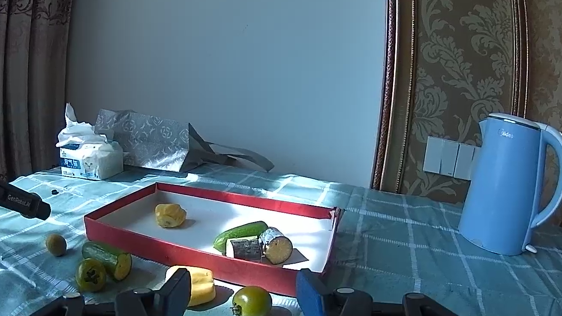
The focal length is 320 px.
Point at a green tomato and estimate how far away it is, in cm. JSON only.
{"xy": [252, 303], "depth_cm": 26.9}
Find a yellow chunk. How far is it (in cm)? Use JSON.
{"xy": [200, 285], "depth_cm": 30.2}
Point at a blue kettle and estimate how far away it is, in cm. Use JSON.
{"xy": [504, 187], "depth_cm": 39.9}
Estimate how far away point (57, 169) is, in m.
0.72
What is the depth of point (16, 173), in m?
0.97
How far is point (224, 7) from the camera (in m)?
0.87
